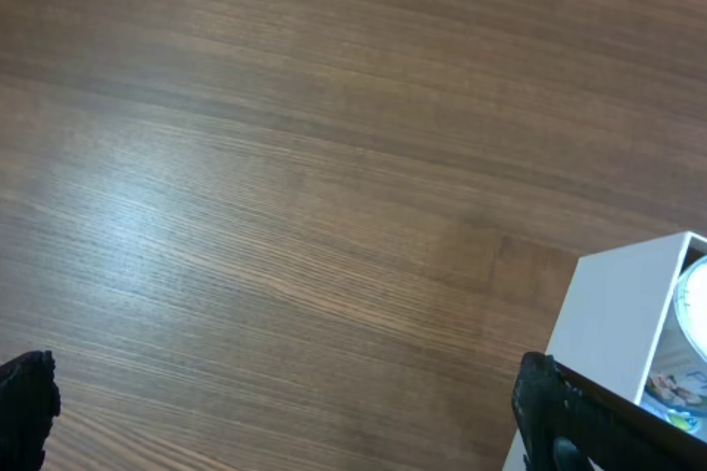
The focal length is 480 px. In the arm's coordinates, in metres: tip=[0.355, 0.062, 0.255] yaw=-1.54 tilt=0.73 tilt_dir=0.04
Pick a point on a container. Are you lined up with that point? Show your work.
Container: at (704, 368)
Spot straight below the gripper: (287, 351)
Gap right in the image ~ 0.217 m
Gap up in the image ~ -0.005 m
Image right, in the arm's axes = (cos(yaw), sin(yaw)) = (cos(-1.54), sin(-1.54)) = (0.031, -1.000)
Image up, in the arm's axes = (-sin(yaw), cos(yaw)) = (1.000, 0.031)
Move = gap right * image right + gap up * image up = 0.217 * (0.031, -1.000) + (-0.005) * (1.000, 0.031) = (0.002, -0.217) m
Goal = tip + move = (0.355, 0.062) + (0.002, -0.217) = (0.357, -0.155) m
Distance to move = sqrt(0.002**2 + (-0.217)**2) = 0.217 m
Lined up (within 0.02 m)? 0.217 >= 0.02, so no
